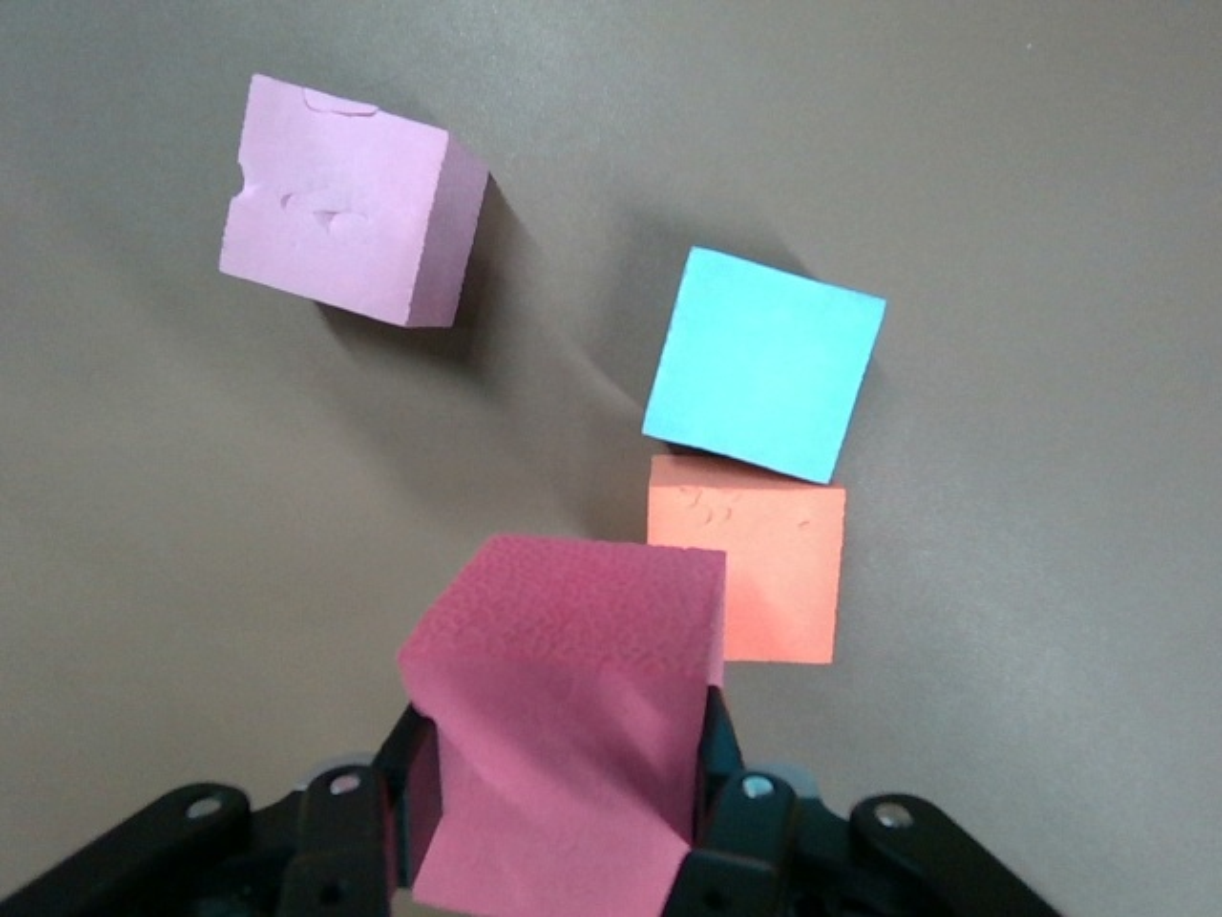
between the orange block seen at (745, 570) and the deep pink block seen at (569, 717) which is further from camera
The orange block.
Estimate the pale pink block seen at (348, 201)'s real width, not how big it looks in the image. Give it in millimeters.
77 millimeters.
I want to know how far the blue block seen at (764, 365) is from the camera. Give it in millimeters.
226 millimeters.
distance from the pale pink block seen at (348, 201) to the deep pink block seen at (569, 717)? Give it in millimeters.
173 millimeters.
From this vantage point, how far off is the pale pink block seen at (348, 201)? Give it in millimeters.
224 millimeters.
